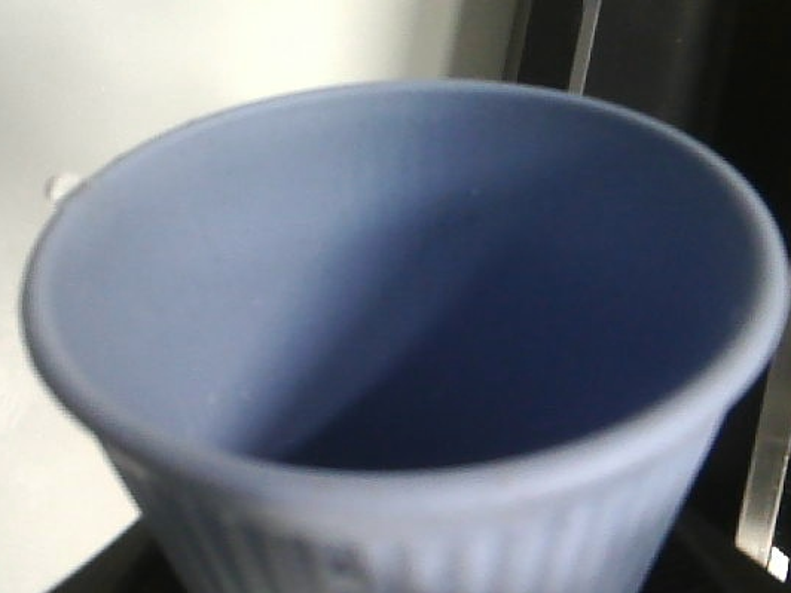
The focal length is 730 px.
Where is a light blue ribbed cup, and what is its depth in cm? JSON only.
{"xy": [405, 348], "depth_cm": 13.8}
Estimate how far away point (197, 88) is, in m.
0.350
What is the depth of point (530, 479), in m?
0.055
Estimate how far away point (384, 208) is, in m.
0.124
